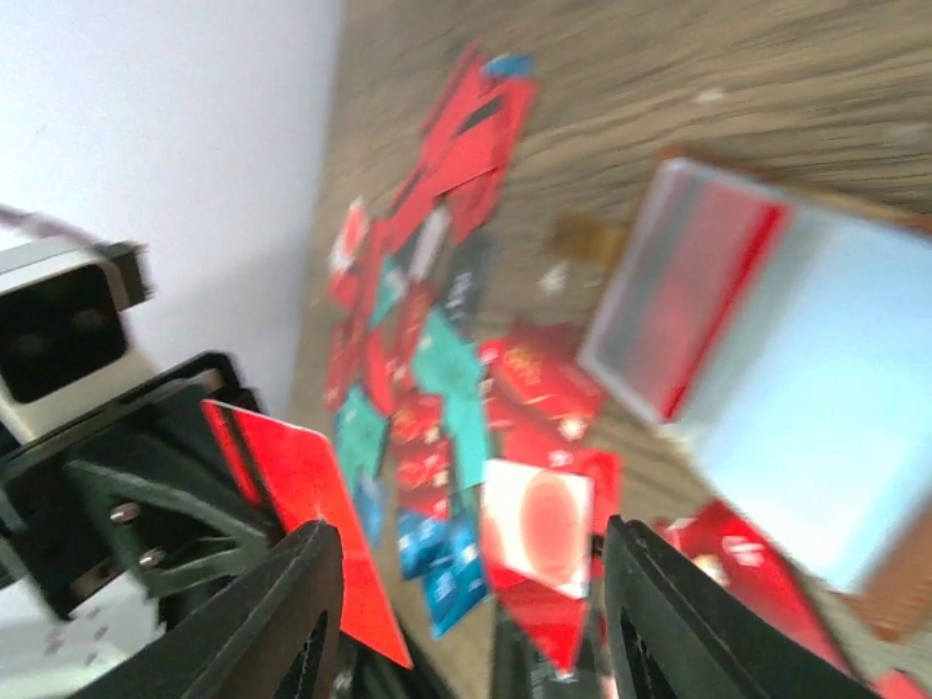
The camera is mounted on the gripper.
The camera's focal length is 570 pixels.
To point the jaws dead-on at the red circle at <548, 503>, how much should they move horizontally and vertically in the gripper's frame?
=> Right: 3.9 centimeters, down: 11.7 centimeters.
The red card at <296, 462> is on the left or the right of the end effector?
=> Left.
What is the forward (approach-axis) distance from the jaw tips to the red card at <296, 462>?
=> Roughly 5.1 centimeters.
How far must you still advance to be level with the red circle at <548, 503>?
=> Roughly 15.2 centimeters.
